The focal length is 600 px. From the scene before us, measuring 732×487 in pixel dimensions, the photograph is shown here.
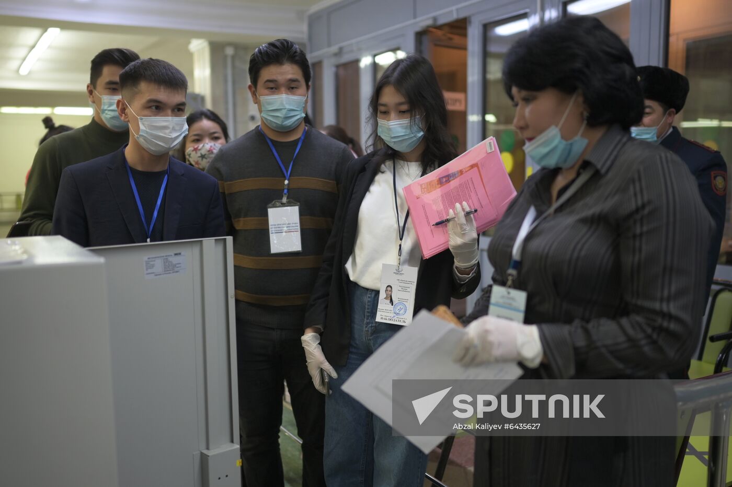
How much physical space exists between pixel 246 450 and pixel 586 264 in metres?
1.57

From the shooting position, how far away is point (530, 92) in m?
1.17

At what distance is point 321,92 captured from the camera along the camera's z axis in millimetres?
7055

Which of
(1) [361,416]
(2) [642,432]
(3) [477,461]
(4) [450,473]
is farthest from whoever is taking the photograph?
(4) [450,473]

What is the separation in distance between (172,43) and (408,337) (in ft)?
29.7

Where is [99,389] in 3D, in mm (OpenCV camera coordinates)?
(-462, 253, 1037)

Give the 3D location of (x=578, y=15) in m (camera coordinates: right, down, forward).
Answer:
(0.41, -0.44, 1.15)

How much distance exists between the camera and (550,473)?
47.7 inches

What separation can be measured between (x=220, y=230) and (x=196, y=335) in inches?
23.2

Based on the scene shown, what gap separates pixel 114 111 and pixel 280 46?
0.76m

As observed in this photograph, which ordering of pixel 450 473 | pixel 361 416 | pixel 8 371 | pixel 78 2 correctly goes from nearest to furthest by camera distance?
pixel 8 371 < pixel 361 416 < pixel 450 473 < pixel 78 2

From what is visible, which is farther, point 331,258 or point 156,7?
point 156,7

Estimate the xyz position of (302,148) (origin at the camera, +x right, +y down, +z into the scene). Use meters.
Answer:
(-0.23, -0.34, 2.14)

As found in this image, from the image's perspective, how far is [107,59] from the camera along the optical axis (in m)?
2.46

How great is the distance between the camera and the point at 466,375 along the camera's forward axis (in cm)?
112

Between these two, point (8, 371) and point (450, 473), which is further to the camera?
point (450, 473)

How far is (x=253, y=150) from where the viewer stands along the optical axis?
213 cm

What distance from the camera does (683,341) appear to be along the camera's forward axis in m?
1.00

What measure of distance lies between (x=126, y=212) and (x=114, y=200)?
5cm

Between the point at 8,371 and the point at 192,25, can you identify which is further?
the point at 192,25

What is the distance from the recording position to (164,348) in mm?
1341

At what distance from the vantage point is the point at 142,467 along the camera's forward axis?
4.38ft

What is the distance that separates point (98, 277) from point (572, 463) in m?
0.96
